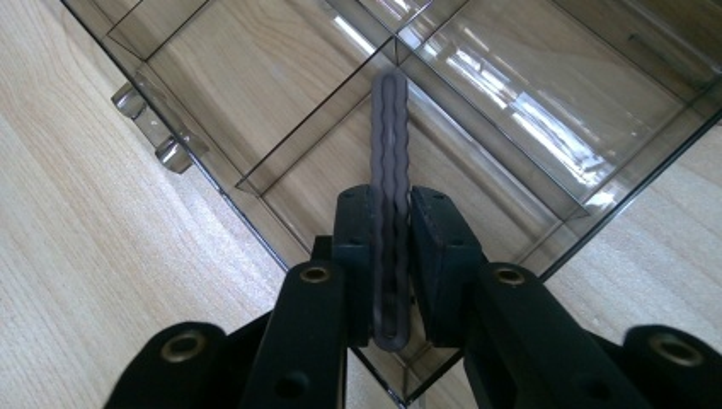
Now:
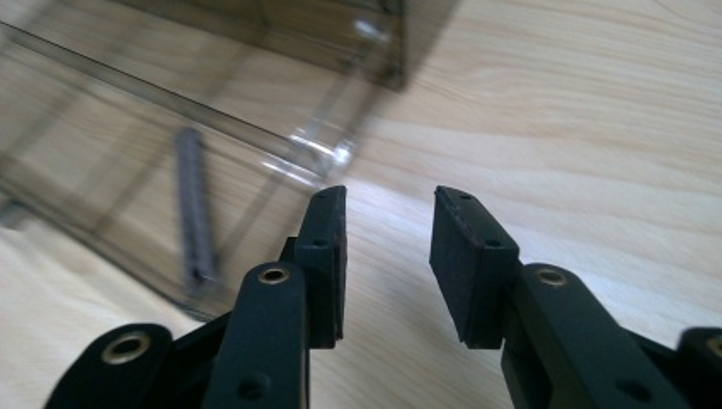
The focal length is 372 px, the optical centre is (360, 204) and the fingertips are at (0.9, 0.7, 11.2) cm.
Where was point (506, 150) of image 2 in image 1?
out of view
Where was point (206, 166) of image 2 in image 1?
[409, 145]
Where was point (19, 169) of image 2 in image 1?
[167, 61]
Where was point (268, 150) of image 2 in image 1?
[484, 146]
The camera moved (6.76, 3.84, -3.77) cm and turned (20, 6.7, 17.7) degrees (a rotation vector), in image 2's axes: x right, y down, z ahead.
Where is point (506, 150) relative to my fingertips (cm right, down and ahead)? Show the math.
In image 1: out of view, so can't triangulate
Depth by eye ≈ 14.8 cm
Right of the camera = (x - centre x) * depth / focal length = (506 - 360) * 14.8 / 372 = 5.8 cm
Down from the camera = (y - centre y) * depth / focal length = (150 - 204) * 14.8 / 372 = -2.1 cm
Offset = (right, down, depth) - fingertips = (5.8, -2.1, 14.8) - (0.9, 0.7, 11.2) = (4.9, -2.8, 3.6) cm
Is that point where the fingertips would close? no
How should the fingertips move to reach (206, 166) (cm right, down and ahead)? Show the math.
In image 1: (409, 145)
Lens distortion: small
With the camera's turn undone = (409, 145) rotated by (-20, -6.7, -17.7) degrees = (365, 269)
Parallax in x = 365 - 206 = 159 px
Pixels from centre = 365 - 360 = 5 px
Depth = (focal length * move right - pixels from centre * move ahead) / parallax = (372 * 6.76 - 5 * (-3.77)) / 159 = (2514.72 - (-18.85)) / 159 = 2533.57 / 159 = 15.9 cm
Right of the camera = (x - centre x) * depth / focal length = (206 - 360) * 15.9 / 372 = -6.6 cm
Down from the camera = (y - centre y) * depth / focal length = (166 - 204) * 15.9 / 372 = -1.6 cm
Offset = (right, down, depth) - fingertips = (-6.6, -1.6, 15.9) - (0.9, 0.7, 11.2) = (-7.5, -2.3, 4.7) cm
Is that point where the fingertips would close? no
